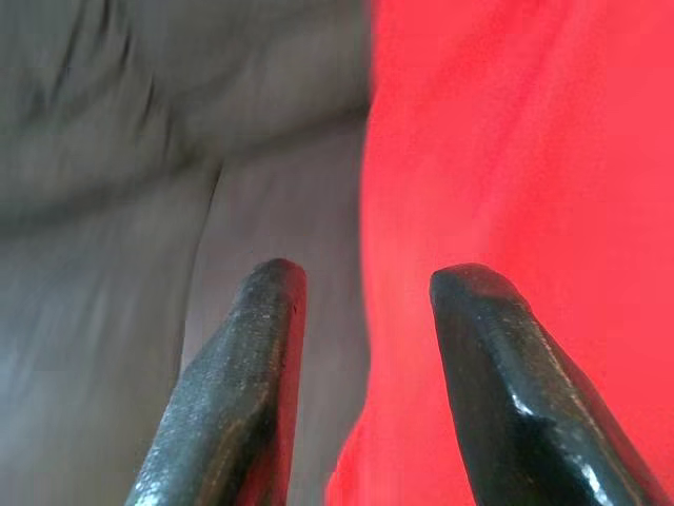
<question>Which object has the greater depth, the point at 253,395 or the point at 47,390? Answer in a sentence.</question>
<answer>Of the two, the point at 253,395 and the point at 47,390, the farther is the point at 47,390.</answer>
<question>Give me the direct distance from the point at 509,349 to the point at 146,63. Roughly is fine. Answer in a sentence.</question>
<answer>The Euclidean distance from the point at 509,349 to the point at 146,63 measures 53 centimetres.</answer>
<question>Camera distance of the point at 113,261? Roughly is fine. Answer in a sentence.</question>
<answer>The point at 113,261 has a depth from the camera of 48 centimetres.</answer>
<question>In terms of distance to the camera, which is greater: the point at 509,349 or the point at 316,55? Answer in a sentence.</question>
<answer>Given the point at 509,349 and the point at 316,55, the farther one from the lens is the point at 316,55.</answer>
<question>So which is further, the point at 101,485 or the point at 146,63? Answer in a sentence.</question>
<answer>From the camera's viewpoint, the farther of the point at 101,485 and the point at 146,63 is the point at 146,63.</answer>
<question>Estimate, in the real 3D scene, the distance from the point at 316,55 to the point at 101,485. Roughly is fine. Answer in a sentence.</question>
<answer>Taking depth into account, the point at 316,55 and the point at 101,485 are 44 centimetres apart.</answer>
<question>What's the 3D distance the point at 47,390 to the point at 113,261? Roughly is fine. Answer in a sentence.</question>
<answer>Measured point to point, the point at 47,390 and the point at 113,261 are 14 centimetres apart.</answer>
